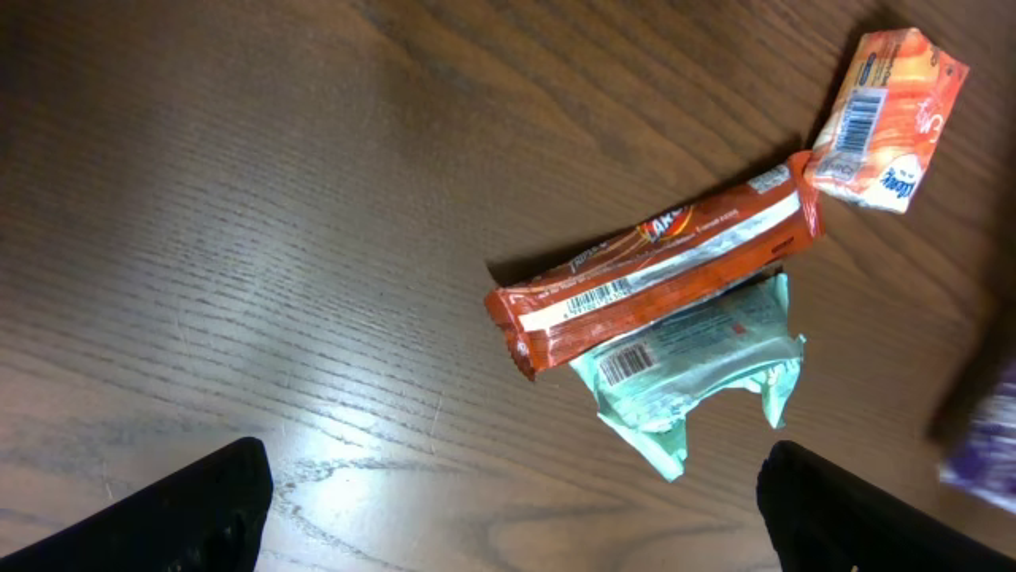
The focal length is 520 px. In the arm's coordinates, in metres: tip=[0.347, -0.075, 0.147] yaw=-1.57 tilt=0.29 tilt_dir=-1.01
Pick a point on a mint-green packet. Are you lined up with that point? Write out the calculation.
Mint-green packet: at (721, 347)
Going straight down, the gripper lands at: (427, 262)
Error right in the picture ≈ 0.133 m
Error up in the picture ≈ -0.038 m
Picture right, in the arm's axes = (cos(yaw), sin(yaw)) = (cos(-1.57), sin(-1.57)) = (0.001, -1.000)
Picture up, in the arm's axes = (-sin(yaw), cos(yaw)) = (1.000, 0.001)
Move = error right × picture right + error up × picture up = 0.133 × (0.001, -1.000) + (-0.038) × (1.000, 0.001) = (-0.038, -0.133) m
Target = tip + move = (0.347, -0.075) + (-0.038, -0.133) = (0.309, -0.208) m
Distance to move = √((-0.038)² + (-0.133)²) = 0.138 m
Lined up (within 0.02 m)? 0.138 ≥ 0.02, so no
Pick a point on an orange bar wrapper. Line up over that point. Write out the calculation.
Orange bar wrapper: at (877, 142)
Going straight down, the gripper lands at: (427, 262)
Error right in the picture ≈ 0.200 m
Error up in the picture ≈ 0.057 m
Picture right, in the arm's axes = (cos(yaw), sin(yaw)) = (cos(-1.57), sin(-1.57)) = (0.001, -1.000)
Picture up, in the arm's axes = (-sin(yaw), cos(yaw)) = (1.000, 0.001)
Move = error right × picture right + error up × picture up = 0.200 × (0.001, -1.000) + 0.057 × (1.000, 0.001) = (0.057, -0.200) m
Target = tip + move = (0.347, -0.075) + (0.057, -0.200) = (0.404, -0.275) m
Distance to move = √(0.057² + (-0.200)²) = 0.208 m
Lined up before the move (within 0.02 m)? 0.208 ≥ 0.02, so no
